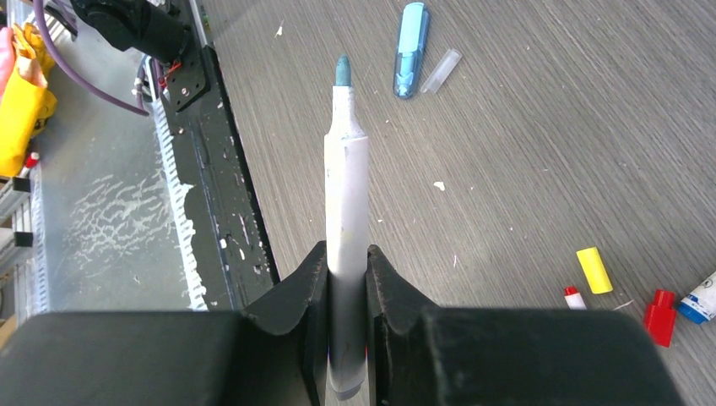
Give me the depth of point [392, 227]. Answer in a sentence.

The distance from the camera to point [392, 227] is 33.0 centimeters.

How long would a straight line from point [197, 30] to point [203, 24] be? Answer in a sentence.

The direct distance between point [197, 30] and point [203, 24] works out to 1.2 centimeters.

Which sits in front relative to the camera, point [505, 225] or point [268, 246]? Answer in a sentence.

Of point [268, 246] and point [505, 225], the one nearer the lens is point [505, 225].

What depth would a depth sensor at the camera report for point [573, 136]? Answer in a sentence.

The estimated depth of point [573, 136] from the camera is 27.0 centimeters.

i need the depth for point [203, 24]
Answer in a sentence.

The camera sees point [203, 24] at a depth of 51.2 centimeters.

Which of point [71, 242] and point [197, 30] is at the front, depth-wise? Answer in a sentence.

Looking at point [71, 242] and point [197, 30], the camera sits closer to point [197, 30].

